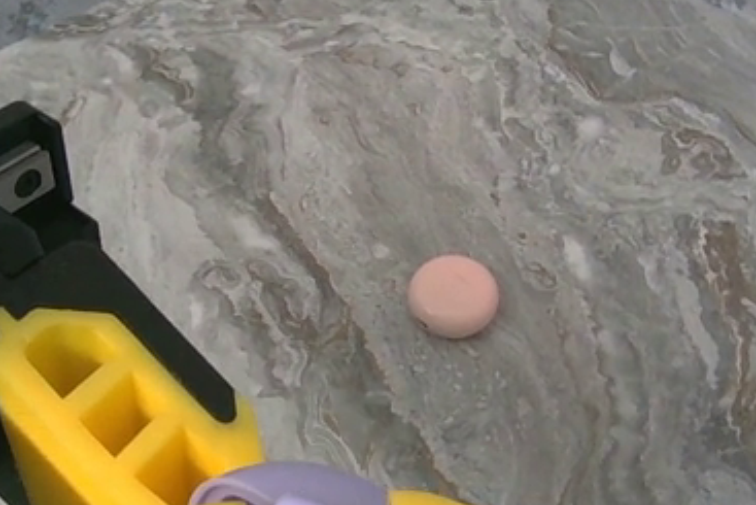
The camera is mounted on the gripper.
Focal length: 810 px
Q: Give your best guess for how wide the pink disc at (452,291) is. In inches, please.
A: 1.9in
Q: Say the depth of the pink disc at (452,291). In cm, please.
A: 44.1cm
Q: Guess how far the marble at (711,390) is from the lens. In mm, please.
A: 411mm
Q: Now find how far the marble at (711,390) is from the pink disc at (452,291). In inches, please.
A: 5.5in
